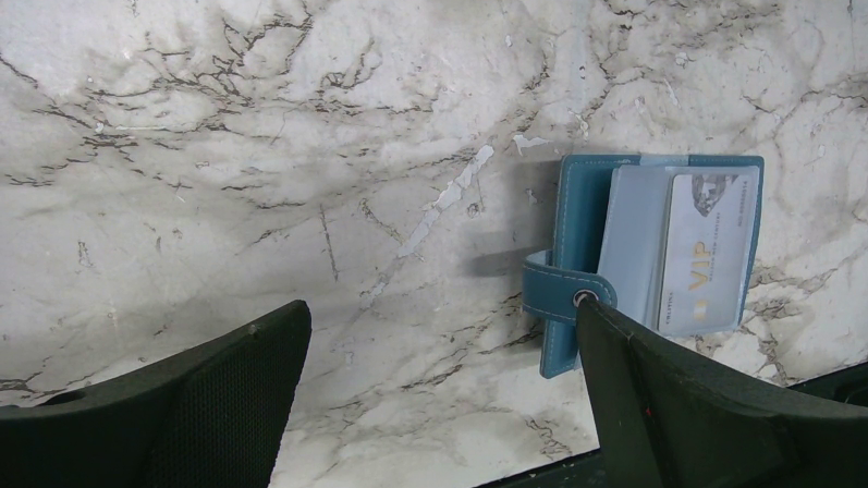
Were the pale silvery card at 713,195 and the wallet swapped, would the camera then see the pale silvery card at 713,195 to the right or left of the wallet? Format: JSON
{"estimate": "left"}
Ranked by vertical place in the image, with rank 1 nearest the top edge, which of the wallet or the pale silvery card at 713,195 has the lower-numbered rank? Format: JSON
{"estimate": "the pale silvery card"}
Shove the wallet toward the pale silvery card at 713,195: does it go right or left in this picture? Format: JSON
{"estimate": "right"}
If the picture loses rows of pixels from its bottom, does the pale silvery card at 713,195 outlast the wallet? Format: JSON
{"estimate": "yes"}
